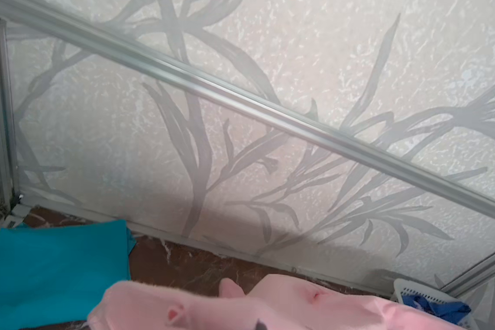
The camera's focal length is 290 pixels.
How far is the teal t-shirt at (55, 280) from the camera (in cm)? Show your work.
True size ≈ 17.2 cm
Edges: (52, 227), (58, 323)
Size in pixels = √((58 − 52)² + (323 − 227)²) = 96 px
Distance = focal length × true size ÷ size in pixels = 290 × 17.2 ÷ 96 = 52.0 cm
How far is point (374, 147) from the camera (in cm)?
59.2
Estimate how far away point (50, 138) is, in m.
0.569
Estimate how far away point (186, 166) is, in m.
0.619
